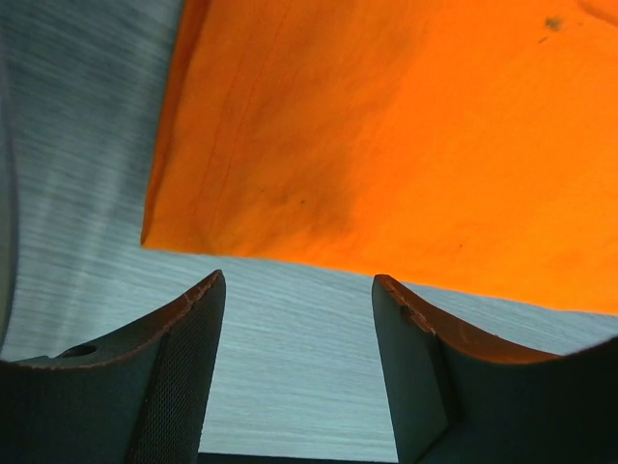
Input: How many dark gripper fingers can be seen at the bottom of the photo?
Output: There are two dark gripper fingers.
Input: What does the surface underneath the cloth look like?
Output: It is a flat, greyish surface with faint streaks.
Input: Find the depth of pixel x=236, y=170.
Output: about 0.142 m
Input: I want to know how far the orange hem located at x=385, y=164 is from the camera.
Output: about 0.154 m
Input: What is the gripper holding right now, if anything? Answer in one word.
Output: Nothing
